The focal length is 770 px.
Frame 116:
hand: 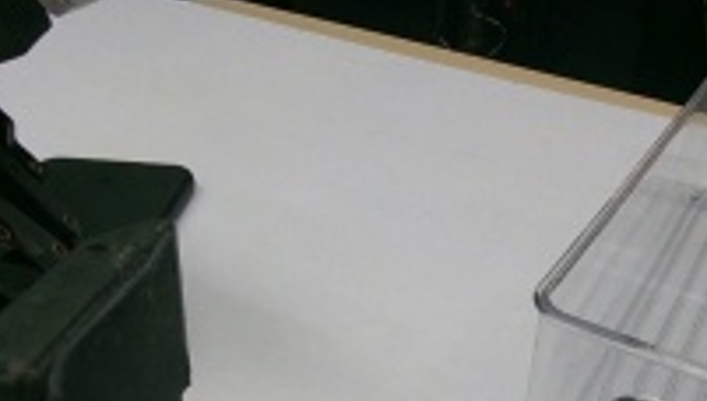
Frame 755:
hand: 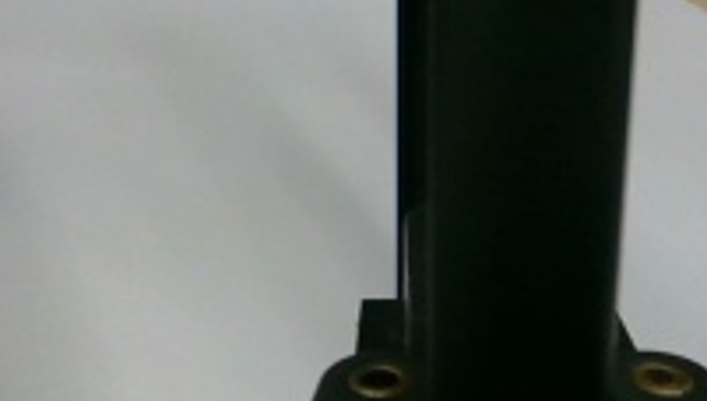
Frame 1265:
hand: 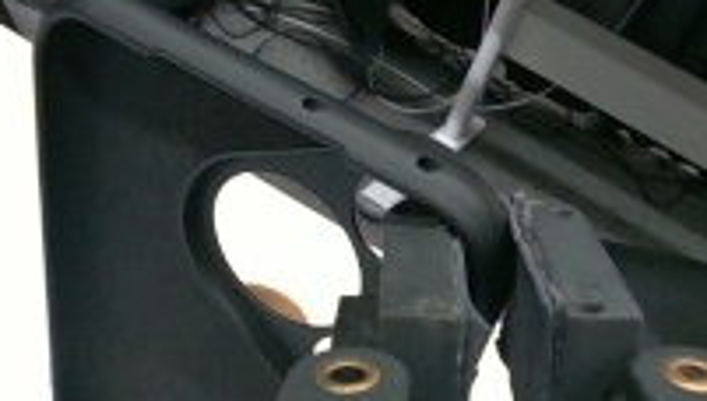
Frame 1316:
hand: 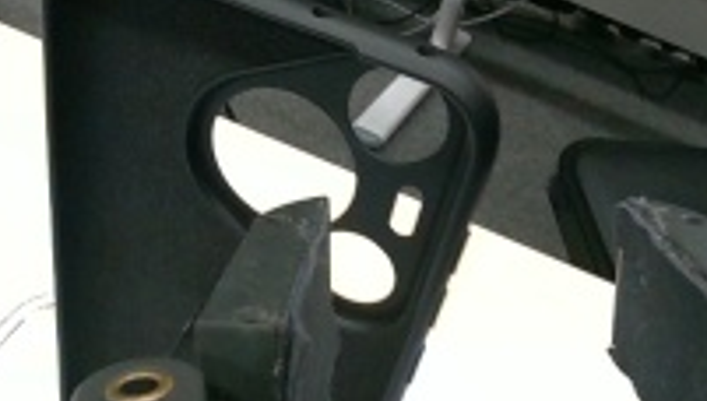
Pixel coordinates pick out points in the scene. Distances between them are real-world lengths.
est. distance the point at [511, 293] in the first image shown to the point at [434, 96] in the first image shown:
9in
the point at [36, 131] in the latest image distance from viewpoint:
15in
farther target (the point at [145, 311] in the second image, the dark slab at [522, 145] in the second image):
the point at [145, 311] in the second image
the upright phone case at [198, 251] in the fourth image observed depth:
6in
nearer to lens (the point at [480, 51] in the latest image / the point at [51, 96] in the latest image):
the point at [51, 96] in the latest image
